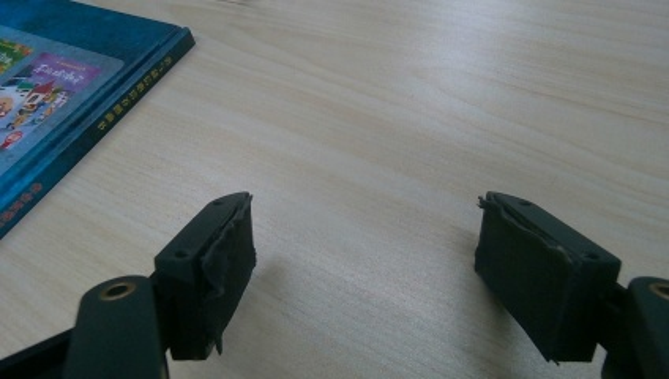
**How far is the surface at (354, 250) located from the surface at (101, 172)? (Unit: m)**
Looks like 0.113 meters.

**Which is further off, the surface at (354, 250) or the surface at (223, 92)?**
The surface at (223, 92).

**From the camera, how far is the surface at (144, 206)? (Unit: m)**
About 0.136 meters.

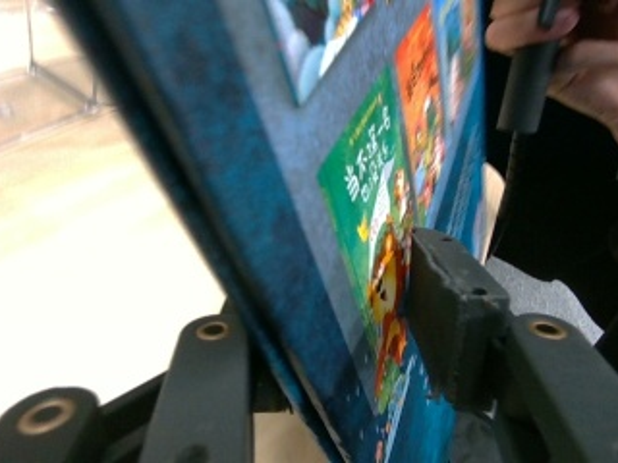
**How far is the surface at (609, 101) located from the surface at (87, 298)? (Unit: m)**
Looks like 0.315 meters.

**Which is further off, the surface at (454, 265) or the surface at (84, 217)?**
The surface at (84, 217).

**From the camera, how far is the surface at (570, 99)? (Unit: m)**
About 0.262 meters.

